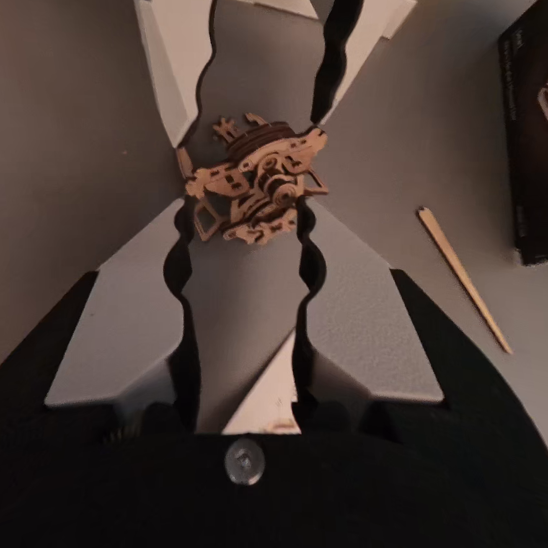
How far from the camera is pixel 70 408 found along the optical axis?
63 mm

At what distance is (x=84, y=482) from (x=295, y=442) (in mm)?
31

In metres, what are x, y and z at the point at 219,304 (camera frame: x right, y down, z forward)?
(-0.032, 0.015, 0.193)

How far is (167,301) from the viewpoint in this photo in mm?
83

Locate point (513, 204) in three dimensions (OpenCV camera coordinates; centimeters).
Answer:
(17.2, -5.3, 25.3)

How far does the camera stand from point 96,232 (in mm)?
179

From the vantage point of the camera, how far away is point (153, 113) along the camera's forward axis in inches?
7.68

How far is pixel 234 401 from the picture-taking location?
7.47 inches

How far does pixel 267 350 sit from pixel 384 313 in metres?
0.122

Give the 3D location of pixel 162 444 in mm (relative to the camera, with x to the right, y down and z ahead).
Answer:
(-18, 26, 55)

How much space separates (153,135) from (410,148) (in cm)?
17.9

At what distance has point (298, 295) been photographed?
20.6 centimetres

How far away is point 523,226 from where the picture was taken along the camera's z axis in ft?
0.801

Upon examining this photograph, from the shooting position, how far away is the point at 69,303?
0.266 ft

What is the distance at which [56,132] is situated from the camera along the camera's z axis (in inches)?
7.05

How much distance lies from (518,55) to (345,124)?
15.7 cm
